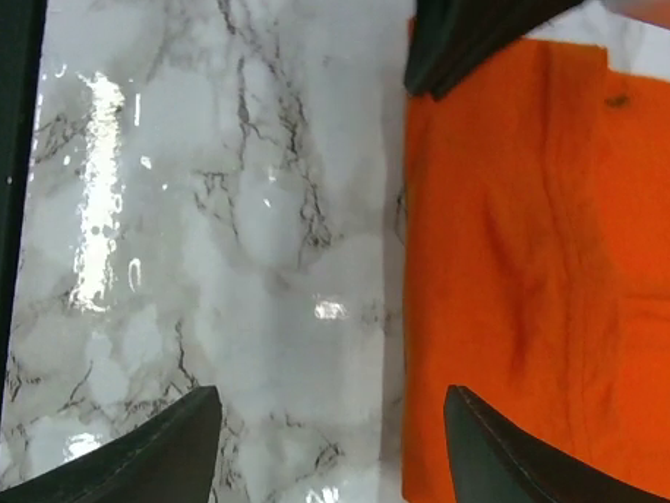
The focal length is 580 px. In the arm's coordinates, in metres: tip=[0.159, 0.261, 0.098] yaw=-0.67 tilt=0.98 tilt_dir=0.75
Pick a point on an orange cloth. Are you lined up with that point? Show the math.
Orange cloth: pixel (610, 266)
Going straight down, the gripper lands at: (290, 393)
Gap right in the image ≈ 0.137 m
Gap up in the image ≈ 0.052 m
Image right, in the arm's axes = (cos(yaw), sin(yaw)) = (cos(-0.67), sin(-0.67)) = (0.784, -0.621)
Image up, in the arm's axes = (-sin(yaw), cos(yaw)) = (0.621, 0.784)
Move = gap right · image right + gap up · image up = 0.137 · (0.784, -0.621) + 0.052 · (0.621, 0.784) = (0.140, -0.044) m
Target = tip + move = (0.159, 0.261) + (0.140, -0.044) = (0.299, 0.217) m
Distance to move = √(0.140² + (-0.044)²) = 0.147 m
Lined up (within 0.02 m)? 0.147 ≥ 0.02, so no
